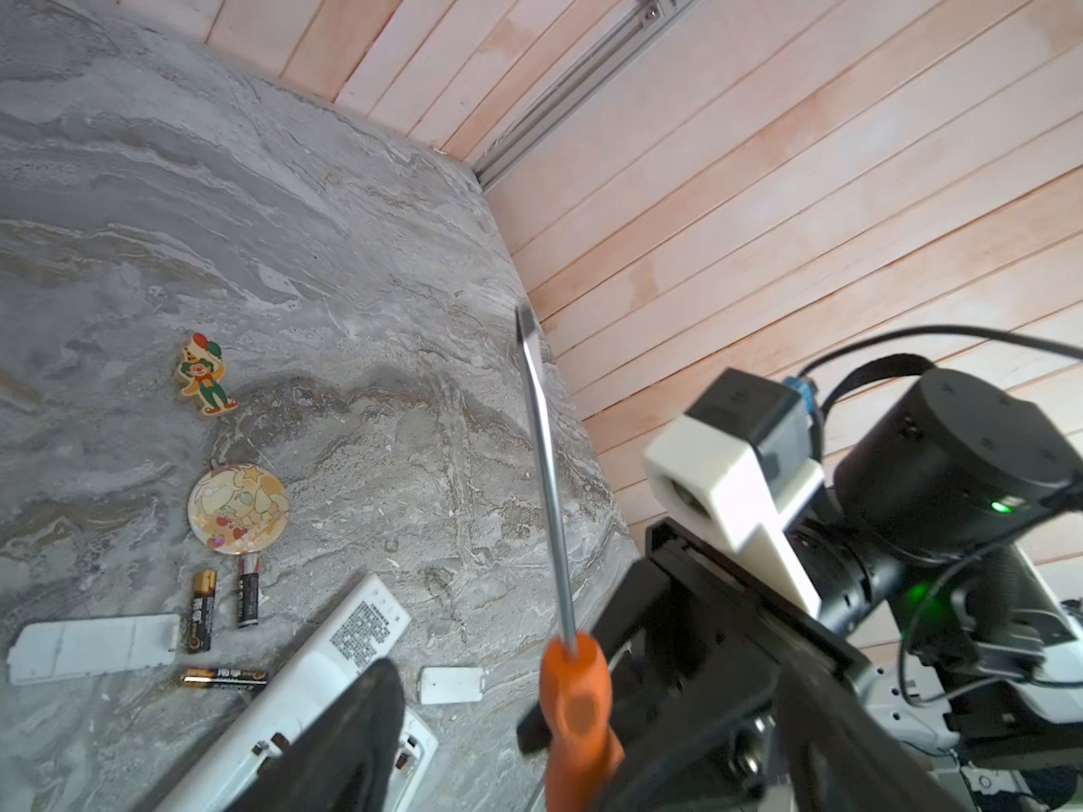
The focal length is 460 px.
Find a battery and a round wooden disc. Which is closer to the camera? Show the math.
Battery: pixel (206, 582), depth ~ 27.3 cm
Round wooden disc: pixel (237, 505), depth ~ 30.1 cm
Comparison: 27.3 < 30.1
Answer: battery
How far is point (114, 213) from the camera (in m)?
0.309
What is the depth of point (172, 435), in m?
0.292
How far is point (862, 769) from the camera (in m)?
0.066
